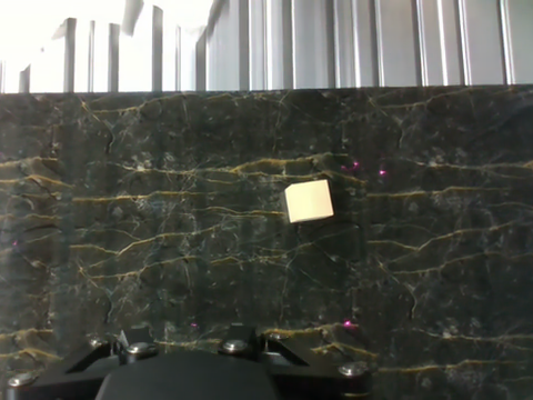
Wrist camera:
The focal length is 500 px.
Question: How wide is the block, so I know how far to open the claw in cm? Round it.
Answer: about 4 cm

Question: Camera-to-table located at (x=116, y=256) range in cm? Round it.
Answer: about 43 cm

